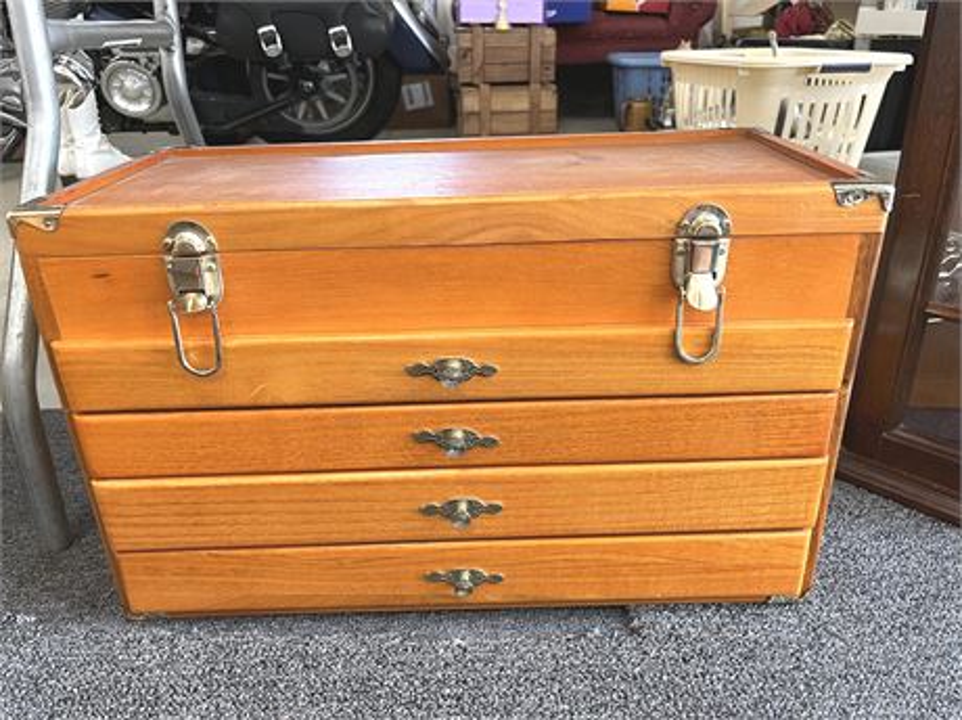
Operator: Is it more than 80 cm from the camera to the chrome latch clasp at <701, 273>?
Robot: No
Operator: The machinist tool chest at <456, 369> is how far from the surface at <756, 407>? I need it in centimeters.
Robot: About 18.0 cm apart.
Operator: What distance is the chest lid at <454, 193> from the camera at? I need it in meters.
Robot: 0.650 m.
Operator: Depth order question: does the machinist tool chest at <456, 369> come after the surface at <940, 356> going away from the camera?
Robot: No
